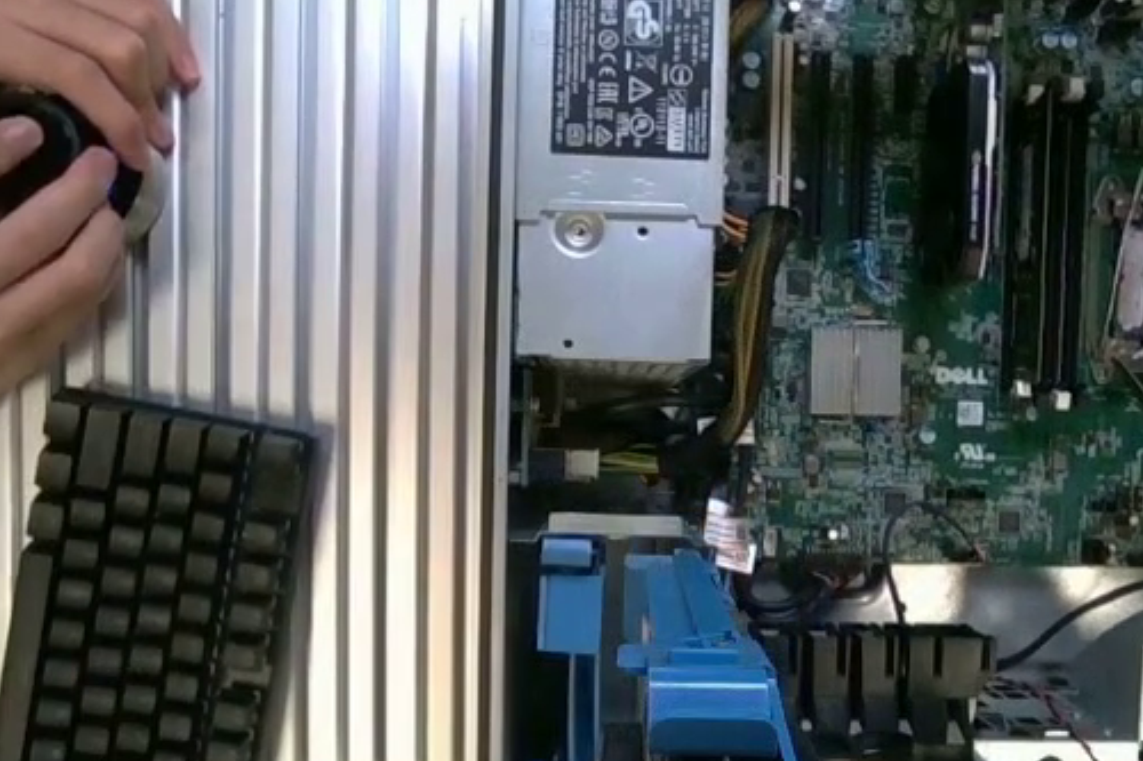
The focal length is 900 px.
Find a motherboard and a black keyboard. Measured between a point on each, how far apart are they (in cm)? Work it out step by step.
Motherboard: pixel (1057, 327), depth ≈ 43.6 cm
Black keyboard: pixel (168, 510), depth ≈ 41.6 cm
Difference in the image plane ≈ 43.2 cm
Depth difference = 43.6 - 41.6 = 2.0 cm
Total distance = sqrt(difference in the image plane^2 + depth difference^2) = sqrt(43.2^2 + 2.0^2) = 43.2 cm
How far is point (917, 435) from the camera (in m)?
0.442
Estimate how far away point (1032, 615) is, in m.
0.462
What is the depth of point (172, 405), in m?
0.429
